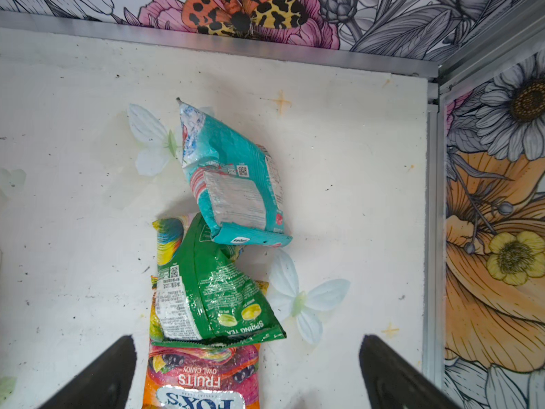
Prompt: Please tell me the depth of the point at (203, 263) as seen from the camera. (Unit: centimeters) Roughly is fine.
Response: 19 cm.

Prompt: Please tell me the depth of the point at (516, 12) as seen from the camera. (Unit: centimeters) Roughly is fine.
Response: 30 cm.

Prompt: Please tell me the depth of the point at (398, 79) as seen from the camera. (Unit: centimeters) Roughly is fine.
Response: 34 cm.

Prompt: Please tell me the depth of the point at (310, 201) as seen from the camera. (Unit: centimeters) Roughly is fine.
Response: 30 cm.

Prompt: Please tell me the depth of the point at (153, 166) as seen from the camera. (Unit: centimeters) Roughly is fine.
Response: 27 cm.

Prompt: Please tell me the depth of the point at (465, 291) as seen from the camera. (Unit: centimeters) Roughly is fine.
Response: 35 cm.

